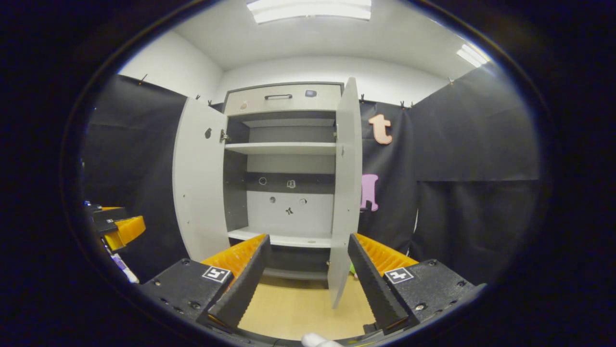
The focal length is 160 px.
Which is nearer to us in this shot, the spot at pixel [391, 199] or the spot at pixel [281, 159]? the spot at pixel [281, 159]
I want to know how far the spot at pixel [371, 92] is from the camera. 0.602 meters
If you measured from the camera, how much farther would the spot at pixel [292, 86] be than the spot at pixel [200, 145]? 0.052 meters
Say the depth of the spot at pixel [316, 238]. 0.363 meters
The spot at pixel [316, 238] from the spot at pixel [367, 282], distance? 0.312 meters
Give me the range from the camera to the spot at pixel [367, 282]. 0.069 meters
